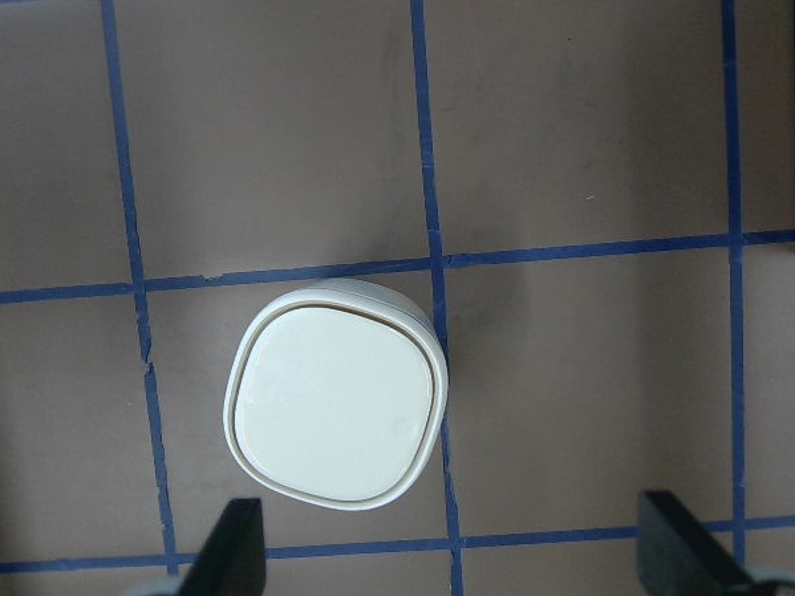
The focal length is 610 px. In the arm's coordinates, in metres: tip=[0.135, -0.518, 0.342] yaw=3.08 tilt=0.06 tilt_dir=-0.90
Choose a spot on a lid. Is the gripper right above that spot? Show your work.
Lid: pixel (335, 390)
Where the gripper would land: (436, 366)
Offset right in the image ≈ -0.061 m
Offset up in the image ≈ -0.014 m
Image right, in the arm's axes = (cos(yaw), sin(yaw)) = (cos(3.08), sin(3.08)) = (-0.998, 0.062)
Image up, in the arm's axes = (-sin(yaw), cos(yaw)) = (-0.062, -0.998)
Move = offset right · image right + offset up · image up = -0.061 · (-0.998, 0.062) + (-0.014) · (-0.062, -0.998) = (0.062, 0.010) m
Target = tip + move = (0.135, -0.518) + (0.062, 0.010) = (0.197, -0.508) m
Distance to move = √(0.062² + 0.010²) = 0.063 m
Lined up (within 0.02 m)? 0.063 ≥ 0.02, so no
